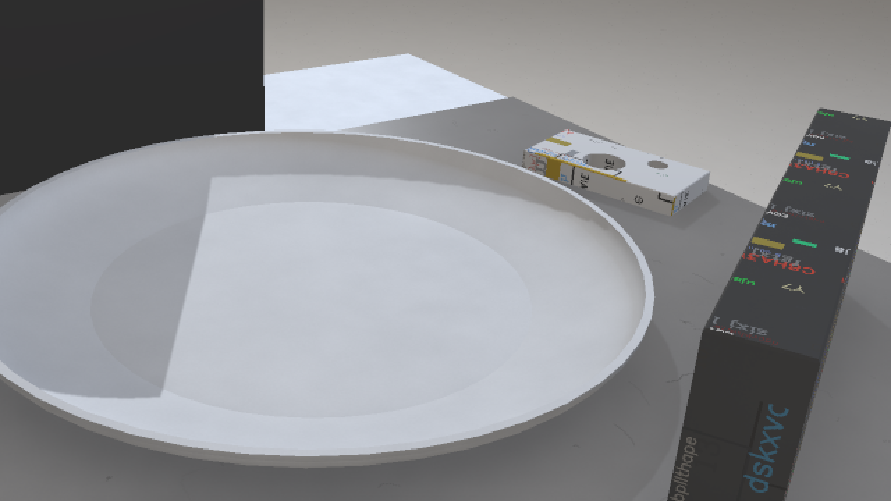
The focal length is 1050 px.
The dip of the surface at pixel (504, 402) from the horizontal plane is 15 deg.
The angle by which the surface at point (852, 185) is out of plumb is 90 deg.
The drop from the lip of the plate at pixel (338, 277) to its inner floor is 2.0 centimeters.
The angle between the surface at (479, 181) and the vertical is 61 deg.
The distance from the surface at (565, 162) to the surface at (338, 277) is 16.9 centimeters.
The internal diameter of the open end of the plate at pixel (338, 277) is 26.6 centimeters.
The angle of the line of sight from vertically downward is 63 deg.
